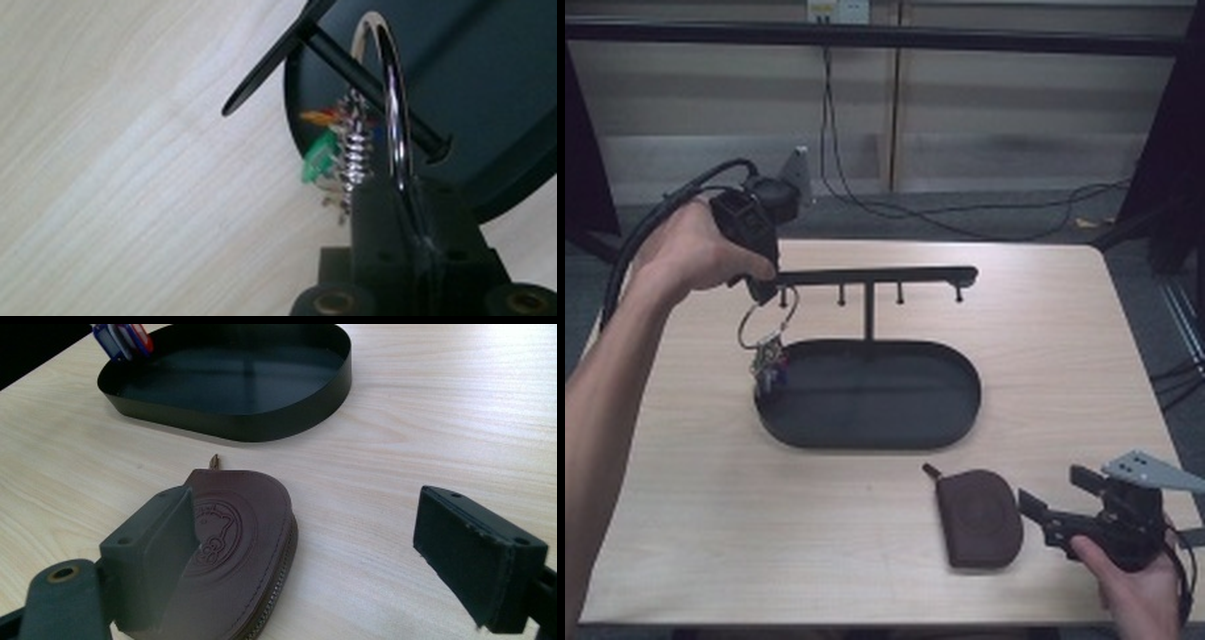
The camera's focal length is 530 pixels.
Input: Taking depth into account, what's the distance between the surface at (29, 150) and the surface at (228, 54)? Tell me briefly.
Output: About 12.8 centimeters apart.
Input: Would you say the surface at (533, 61) is behind the surface at (69, 199), depth-wise, from the camera's view? Write 1 for yes and 0 for no.
Output: 0
Input: Determine whether the surface at (228, 54) is located at a distance greater than 10 centimeters from the camera. Write 1 for yes and 0 for no.
Output: 1
Input: How far does the surface at (184, 179) lie from the point of view of this shot? Tell me briefly.
Output: Approximately 31.2 centimeters.
Input: How far away from the viewer does the surface at (495, 218) sit? Tell me briefly.
Output: Close to 28.8 centimeters.
